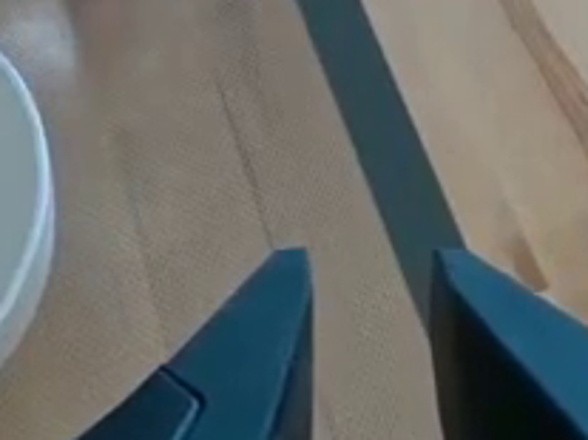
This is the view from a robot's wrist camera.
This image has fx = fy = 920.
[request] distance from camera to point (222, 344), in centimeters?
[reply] 8.0 cm or so.
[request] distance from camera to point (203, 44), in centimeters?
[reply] 36.5 cm or so.
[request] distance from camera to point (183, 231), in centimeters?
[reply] 33.5 cm or so.
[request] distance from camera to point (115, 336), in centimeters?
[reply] 32.2 cm or so.
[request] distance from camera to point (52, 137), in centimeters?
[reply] 35.3 cm or so.
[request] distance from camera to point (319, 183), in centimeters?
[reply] 33.9 cm or so.
